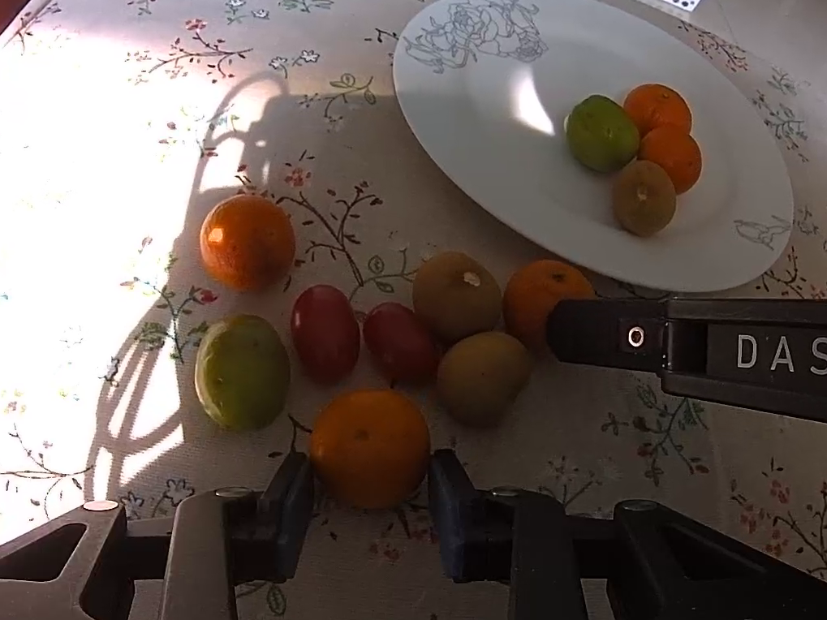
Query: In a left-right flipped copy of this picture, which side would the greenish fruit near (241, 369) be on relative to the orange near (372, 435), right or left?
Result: right
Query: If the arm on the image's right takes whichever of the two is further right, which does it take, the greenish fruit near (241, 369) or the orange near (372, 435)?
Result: the orange
